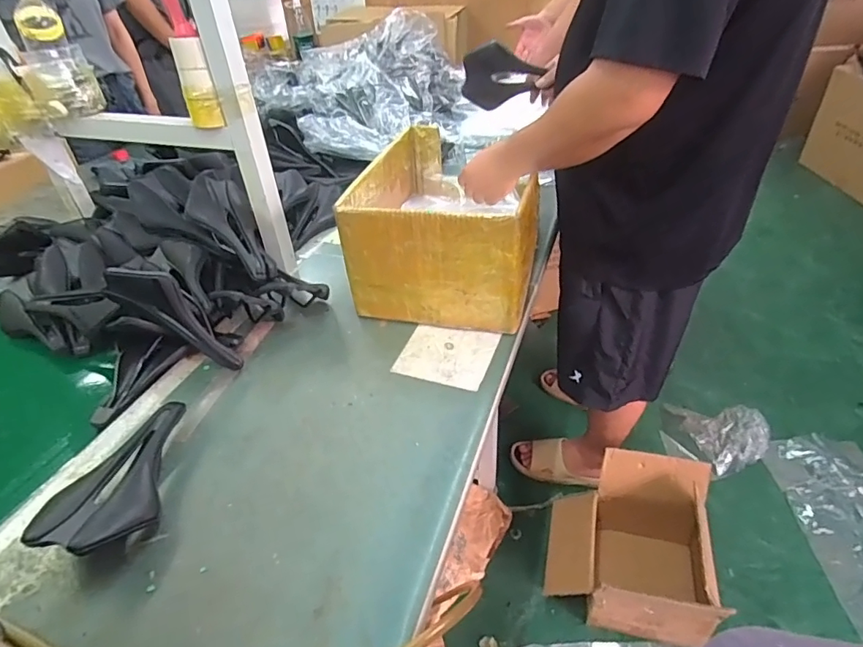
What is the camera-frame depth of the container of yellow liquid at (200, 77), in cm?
84.1
